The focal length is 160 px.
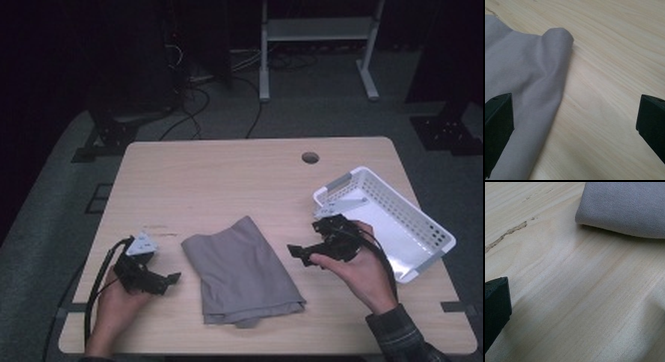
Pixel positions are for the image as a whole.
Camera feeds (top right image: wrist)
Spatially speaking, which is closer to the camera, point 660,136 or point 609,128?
point 660,136

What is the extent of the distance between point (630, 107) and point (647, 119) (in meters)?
0.12

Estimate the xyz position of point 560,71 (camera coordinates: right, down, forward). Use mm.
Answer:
(-20, -24, 214)

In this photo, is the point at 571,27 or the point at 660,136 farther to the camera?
the point at 571,27

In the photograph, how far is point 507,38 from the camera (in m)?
0.24

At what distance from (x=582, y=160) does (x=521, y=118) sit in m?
0.08

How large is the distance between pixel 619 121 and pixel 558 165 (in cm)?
8.7

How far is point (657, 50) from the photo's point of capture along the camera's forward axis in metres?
0.26

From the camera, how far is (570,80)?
0.755ft

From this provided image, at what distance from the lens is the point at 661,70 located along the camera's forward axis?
236 millimetres

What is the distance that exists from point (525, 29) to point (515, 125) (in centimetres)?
18.5

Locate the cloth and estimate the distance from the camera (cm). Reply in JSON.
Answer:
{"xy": [486, 79], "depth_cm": 18.3}

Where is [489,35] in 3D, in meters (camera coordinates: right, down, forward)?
(-0.127, -0.081, 0.230)

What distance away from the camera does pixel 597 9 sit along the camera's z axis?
1.012ft

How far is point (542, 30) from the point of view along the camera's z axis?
28.4 centimetres

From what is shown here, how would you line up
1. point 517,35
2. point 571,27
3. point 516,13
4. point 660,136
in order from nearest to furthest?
point 660,136, point 517,35, point 571,27, point 516,13

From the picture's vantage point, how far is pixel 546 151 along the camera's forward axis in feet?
0.60

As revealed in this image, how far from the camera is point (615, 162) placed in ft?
0.58
